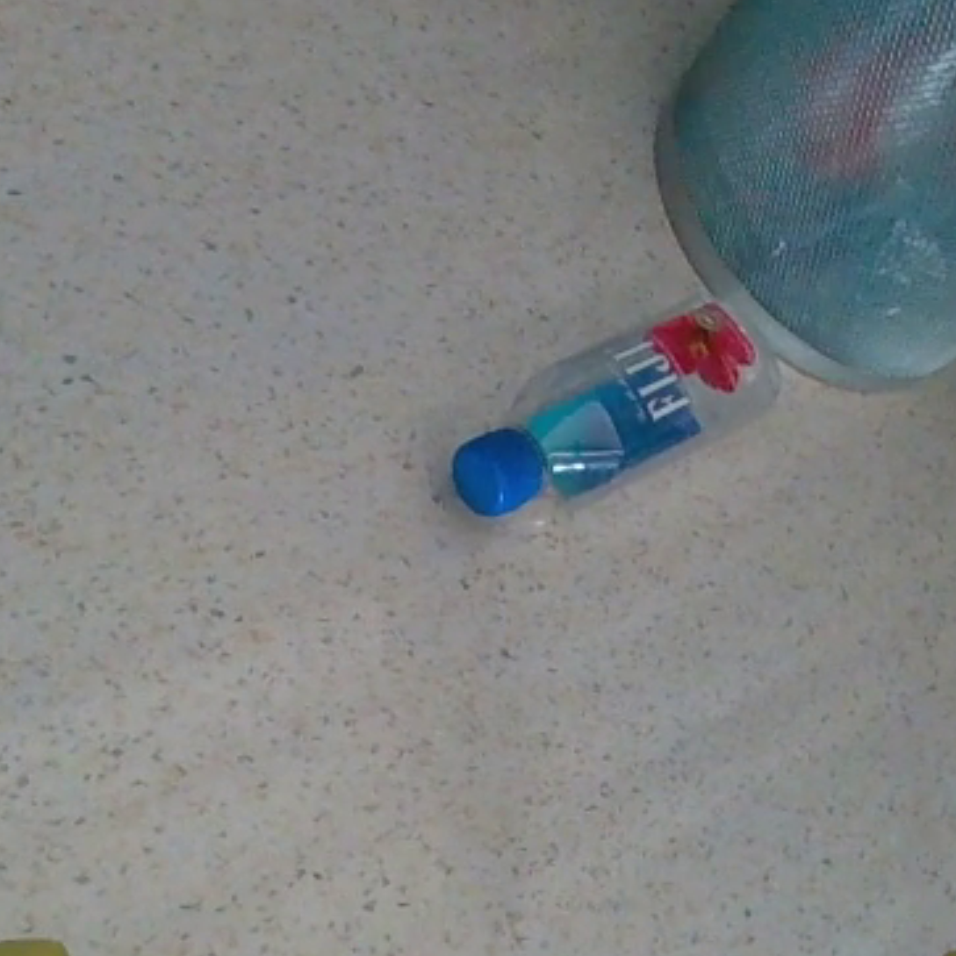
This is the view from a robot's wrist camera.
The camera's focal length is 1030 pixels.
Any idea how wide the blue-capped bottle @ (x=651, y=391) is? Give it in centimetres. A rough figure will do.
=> 5 centimeters
